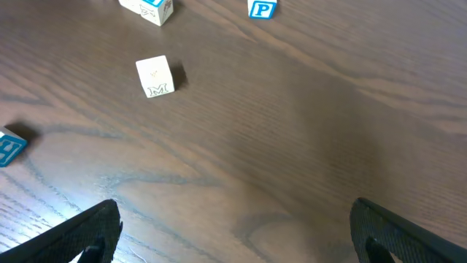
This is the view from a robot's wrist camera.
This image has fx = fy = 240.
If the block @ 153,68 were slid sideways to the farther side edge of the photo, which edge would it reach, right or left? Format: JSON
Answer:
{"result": "right"}
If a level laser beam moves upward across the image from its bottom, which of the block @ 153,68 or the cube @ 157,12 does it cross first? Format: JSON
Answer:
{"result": "the block"}
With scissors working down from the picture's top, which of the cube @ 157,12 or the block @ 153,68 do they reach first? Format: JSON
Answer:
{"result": "the cube"}
